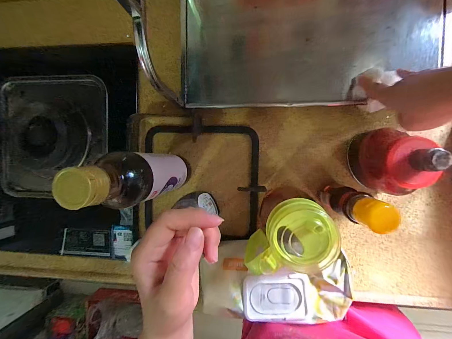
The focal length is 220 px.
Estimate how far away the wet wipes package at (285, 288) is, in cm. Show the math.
Endpoints: (199, 277), (351, 292)
Actual size ≈ 24.5 cm
Size in pixels = √((351 - 199)² + (292 - 277)²) = 153 px
Distance = focal length × actual size / size in pixels = 220 × 24.5 / 153 = 35.2 cm
